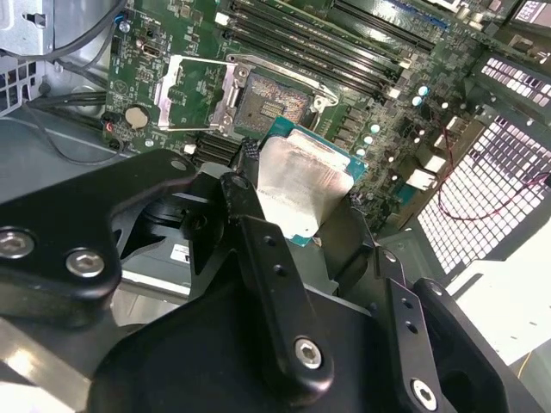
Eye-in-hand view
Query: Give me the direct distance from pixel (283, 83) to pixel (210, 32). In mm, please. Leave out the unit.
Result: 71
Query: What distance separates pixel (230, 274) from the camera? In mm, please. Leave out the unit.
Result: 86
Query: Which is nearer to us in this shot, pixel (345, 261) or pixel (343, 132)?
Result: pixel (345, 261)
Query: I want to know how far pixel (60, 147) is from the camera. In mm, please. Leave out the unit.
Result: 303
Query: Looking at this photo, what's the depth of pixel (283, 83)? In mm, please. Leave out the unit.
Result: 291
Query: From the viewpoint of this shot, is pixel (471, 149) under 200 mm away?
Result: no
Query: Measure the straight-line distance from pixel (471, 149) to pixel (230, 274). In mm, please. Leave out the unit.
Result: 273
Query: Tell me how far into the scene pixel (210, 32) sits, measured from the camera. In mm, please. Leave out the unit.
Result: 272
